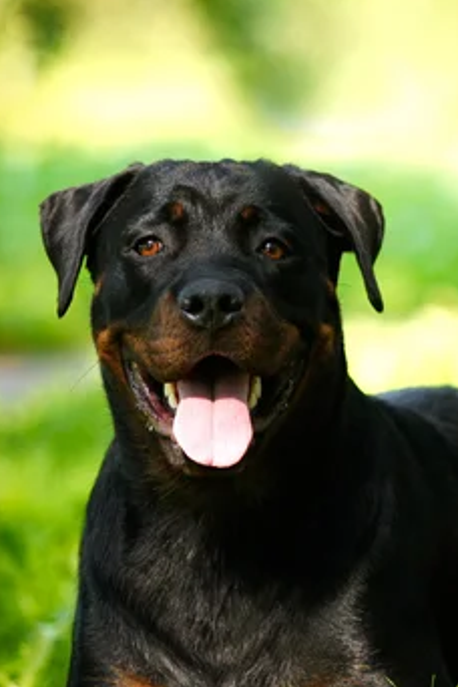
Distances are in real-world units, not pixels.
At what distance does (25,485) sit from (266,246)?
4385 millimetres

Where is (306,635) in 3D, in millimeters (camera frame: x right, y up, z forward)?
(178, -675, 4099)

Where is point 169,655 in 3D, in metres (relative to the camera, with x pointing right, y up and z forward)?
(-0.14, -0.73, 4.15)

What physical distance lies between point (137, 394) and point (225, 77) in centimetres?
1317

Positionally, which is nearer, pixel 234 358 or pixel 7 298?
pixel 234 358

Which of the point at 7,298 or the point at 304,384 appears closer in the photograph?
the point at 304,384

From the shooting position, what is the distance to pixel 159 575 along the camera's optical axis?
13.9 feet

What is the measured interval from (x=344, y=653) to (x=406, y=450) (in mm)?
721

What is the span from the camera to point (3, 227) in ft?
53.2

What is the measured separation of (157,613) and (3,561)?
9.96ft

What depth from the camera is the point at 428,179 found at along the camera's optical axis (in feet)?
50.9

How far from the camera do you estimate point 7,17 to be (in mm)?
16511

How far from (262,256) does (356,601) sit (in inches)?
32.7

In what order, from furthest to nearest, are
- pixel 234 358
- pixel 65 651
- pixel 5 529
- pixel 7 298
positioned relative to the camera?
1. pixel 7 298
2. pixel 5 529
3. pixel 65 651
4. pixel 234 358

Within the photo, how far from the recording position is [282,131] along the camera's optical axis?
16.7 meters

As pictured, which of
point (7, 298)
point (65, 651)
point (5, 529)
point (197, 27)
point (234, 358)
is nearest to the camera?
point (234, 358)

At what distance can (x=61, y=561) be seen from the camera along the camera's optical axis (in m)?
6.92

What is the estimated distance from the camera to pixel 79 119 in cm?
1770

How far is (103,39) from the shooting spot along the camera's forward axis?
685 inches

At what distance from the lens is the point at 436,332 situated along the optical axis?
33.9 ft

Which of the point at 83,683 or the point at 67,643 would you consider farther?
the point at 67,643

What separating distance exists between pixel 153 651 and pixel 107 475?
1.75 feet

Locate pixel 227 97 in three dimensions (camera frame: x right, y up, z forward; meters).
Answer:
(-0.01, 2.33, 17.08)
